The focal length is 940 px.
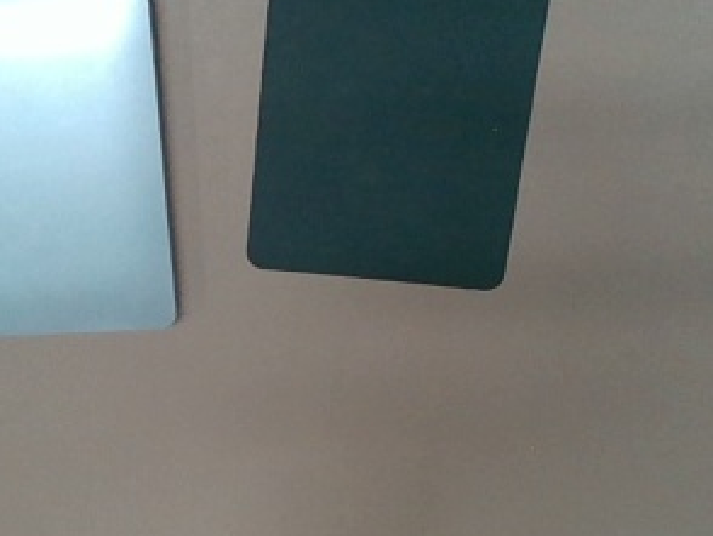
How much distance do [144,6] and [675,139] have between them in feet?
1.09

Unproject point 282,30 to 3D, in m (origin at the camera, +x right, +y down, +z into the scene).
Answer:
(-0.045, -0.142, 0.562)

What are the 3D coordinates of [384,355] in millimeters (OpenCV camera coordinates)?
(17, 58, 624)

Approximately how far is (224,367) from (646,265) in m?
0.28

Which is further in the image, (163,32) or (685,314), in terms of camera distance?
(685,314)

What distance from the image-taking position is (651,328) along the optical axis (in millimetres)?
630

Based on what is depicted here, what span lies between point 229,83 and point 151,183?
0.253 feet

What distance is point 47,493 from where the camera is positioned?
637mm

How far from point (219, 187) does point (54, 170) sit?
0.337 ft

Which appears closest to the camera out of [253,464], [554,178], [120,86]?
[120,86]

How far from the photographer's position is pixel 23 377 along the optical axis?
613 mm

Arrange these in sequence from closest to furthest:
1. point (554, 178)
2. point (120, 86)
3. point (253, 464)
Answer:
point (120, 86)
point (554, 178)
point (253, 464)

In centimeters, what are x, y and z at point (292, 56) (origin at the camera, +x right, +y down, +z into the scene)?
(-4.0, -12.7, 56.7)

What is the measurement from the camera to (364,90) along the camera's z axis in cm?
57.5

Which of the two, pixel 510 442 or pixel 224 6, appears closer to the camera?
pixel 224 6

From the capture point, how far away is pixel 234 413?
0.63 m

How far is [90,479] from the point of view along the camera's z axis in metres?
0.64

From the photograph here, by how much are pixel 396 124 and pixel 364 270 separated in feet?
0.31

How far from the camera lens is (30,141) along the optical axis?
56.2 centimetres

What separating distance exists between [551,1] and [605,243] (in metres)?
0.15

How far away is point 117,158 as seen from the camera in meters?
0.57

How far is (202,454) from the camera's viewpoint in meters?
0.64

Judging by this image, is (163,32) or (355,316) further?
(355,316)
